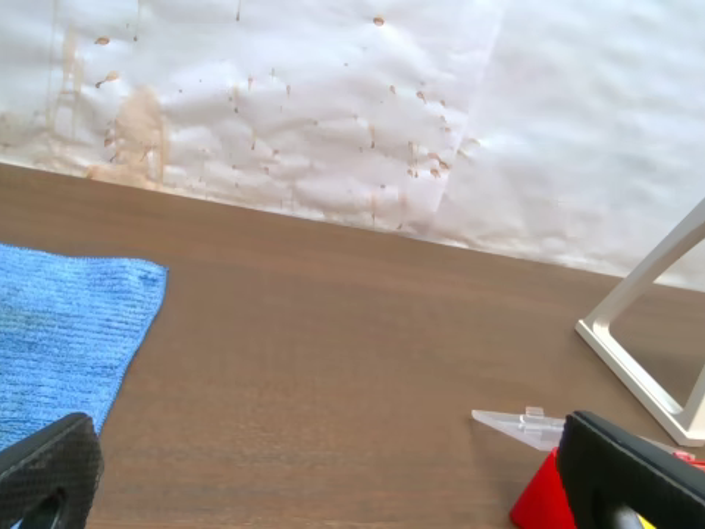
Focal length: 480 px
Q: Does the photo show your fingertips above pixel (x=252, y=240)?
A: No.
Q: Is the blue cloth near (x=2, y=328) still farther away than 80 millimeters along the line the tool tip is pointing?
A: Yes.
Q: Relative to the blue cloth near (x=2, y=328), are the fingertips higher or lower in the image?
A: Lower.
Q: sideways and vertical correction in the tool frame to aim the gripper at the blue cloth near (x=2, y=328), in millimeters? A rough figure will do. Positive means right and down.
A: [-231, 110]
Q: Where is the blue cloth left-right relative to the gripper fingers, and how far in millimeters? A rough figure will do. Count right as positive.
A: -231
